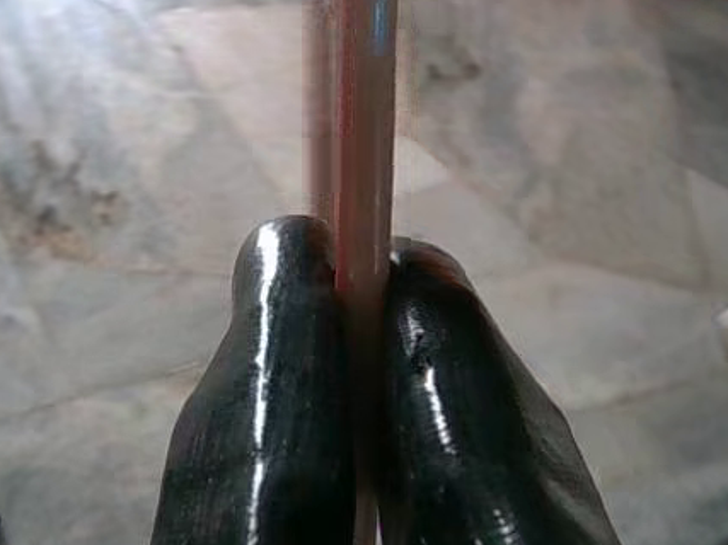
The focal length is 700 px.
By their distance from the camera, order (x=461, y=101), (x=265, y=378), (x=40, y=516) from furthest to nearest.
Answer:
(x=461, y=101), (x=40, y=516), (x=265, y=378)

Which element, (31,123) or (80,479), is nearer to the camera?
(80,479)

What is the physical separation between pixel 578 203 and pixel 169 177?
1.502 feet

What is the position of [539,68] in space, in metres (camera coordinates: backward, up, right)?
(-0.826, 0.245, 0.210)

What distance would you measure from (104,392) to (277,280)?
0.675 meters

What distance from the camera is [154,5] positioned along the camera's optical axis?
33.85 inches

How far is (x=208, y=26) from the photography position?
2.770ft

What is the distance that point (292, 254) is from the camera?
0.075 m

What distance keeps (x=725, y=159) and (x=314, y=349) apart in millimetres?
867

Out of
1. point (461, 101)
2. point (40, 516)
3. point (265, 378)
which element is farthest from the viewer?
point (461, 101)

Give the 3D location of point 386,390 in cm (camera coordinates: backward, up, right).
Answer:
(-7.1, -1.2, 0.2)

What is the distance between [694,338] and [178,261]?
1.742 ft

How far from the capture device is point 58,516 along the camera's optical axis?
645 mm

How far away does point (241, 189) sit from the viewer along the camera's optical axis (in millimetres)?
764

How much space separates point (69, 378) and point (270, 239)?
68.8 cm

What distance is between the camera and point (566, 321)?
70.9 cm

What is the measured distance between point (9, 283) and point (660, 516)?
2.252 ft

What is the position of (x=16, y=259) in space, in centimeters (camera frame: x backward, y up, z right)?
(-74.2, 1.4, -38.9)

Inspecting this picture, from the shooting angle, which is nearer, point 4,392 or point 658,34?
point 4,392

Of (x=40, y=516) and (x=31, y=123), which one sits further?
(x=31, y=123)

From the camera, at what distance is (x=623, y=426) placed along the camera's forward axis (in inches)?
26.43

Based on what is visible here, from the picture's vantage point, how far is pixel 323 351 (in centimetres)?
6.5

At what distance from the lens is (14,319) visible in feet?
2.350
